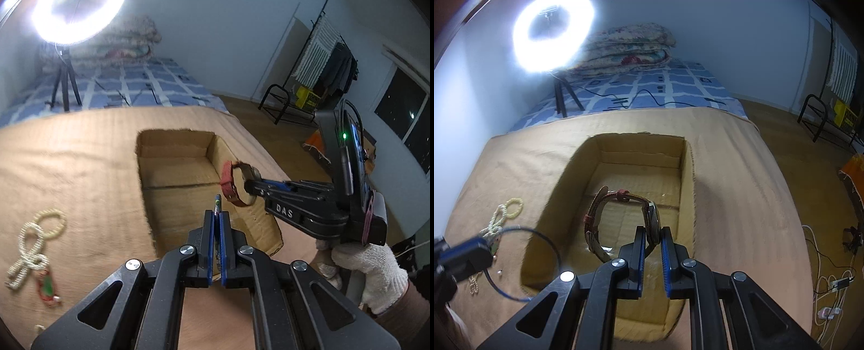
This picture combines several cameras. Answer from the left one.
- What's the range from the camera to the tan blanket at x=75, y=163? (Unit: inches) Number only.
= 9.8
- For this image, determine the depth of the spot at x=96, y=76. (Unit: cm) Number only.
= 56.5
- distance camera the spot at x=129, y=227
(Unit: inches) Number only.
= 8.7
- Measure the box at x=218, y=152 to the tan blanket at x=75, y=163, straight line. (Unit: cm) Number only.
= 29.5
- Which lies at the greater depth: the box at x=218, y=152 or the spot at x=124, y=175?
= box at x=218, y=152
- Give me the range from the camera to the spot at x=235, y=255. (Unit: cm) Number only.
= 7.9
